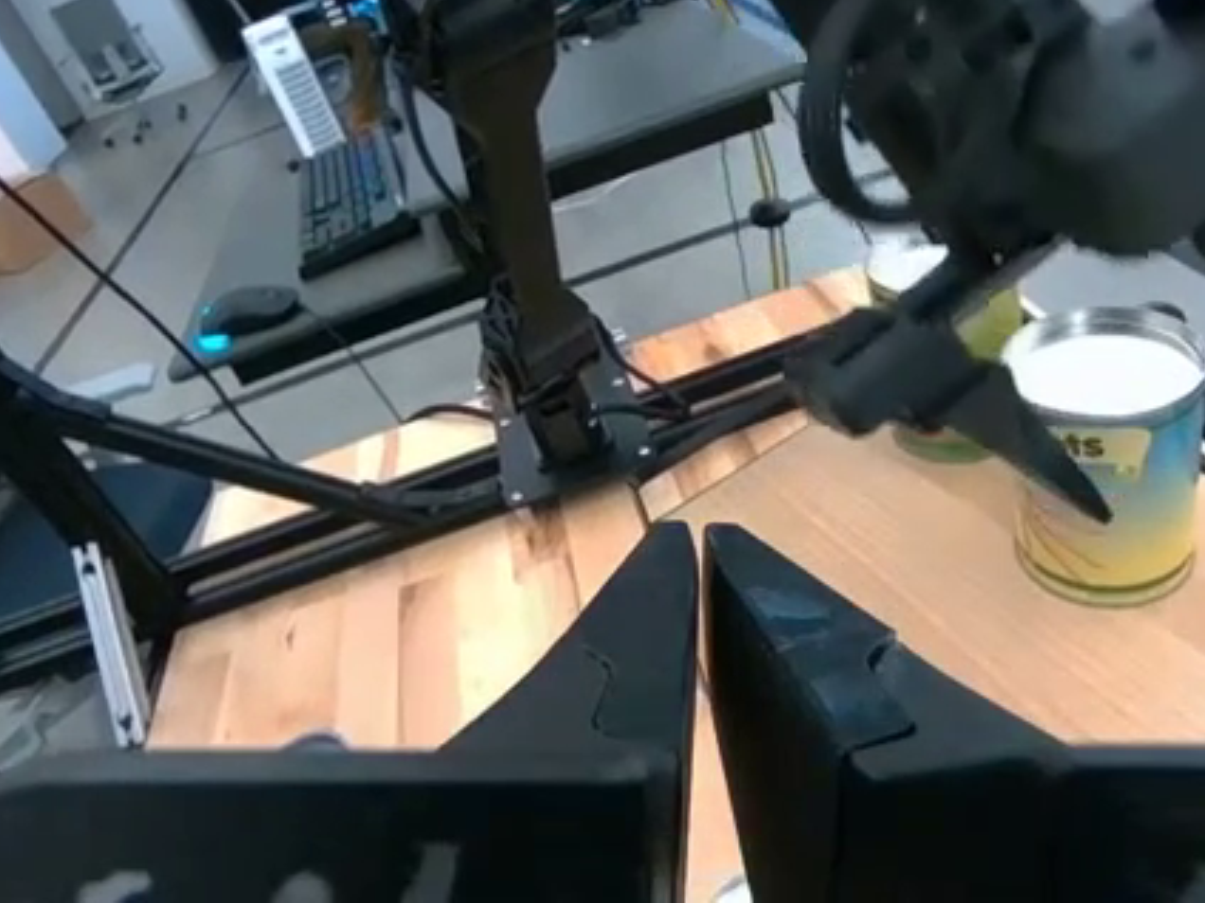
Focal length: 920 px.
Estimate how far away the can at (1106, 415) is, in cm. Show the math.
True size: about 11.5 cm
Edge pixels: (1106, 308), (1106, 603)
Size in pixels = 603 - 308 = 295 px
Distance from the camera = focal length * true size / size in pixels = 920 * 11.5 / 295 = 35.9 cm
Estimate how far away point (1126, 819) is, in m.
0.04
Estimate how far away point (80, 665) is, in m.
0.75
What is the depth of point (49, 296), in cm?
386.7
